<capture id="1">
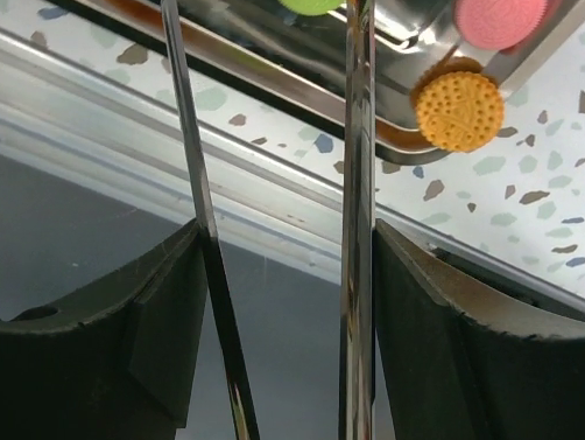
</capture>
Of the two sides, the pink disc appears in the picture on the right.
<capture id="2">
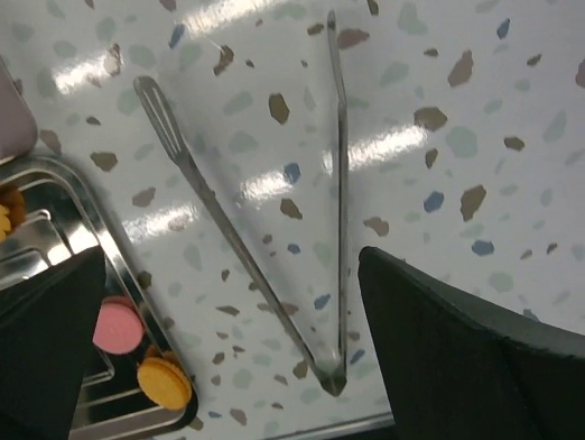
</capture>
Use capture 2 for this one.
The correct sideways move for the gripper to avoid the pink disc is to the right.
